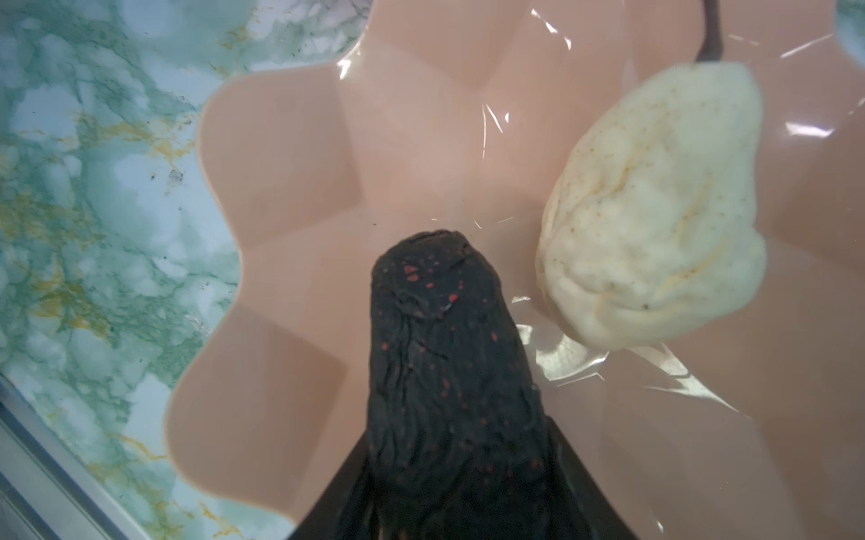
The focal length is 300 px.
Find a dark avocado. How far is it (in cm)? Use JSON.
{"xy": [444, 349], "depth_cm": 7.1}
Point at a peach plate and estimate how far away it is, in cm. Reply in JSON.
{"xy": [289, 187], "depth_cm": 11.0}
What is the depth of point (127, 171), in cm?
17.4
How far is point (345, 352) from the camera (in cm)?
12.2
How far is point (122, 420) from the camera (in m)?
0.167
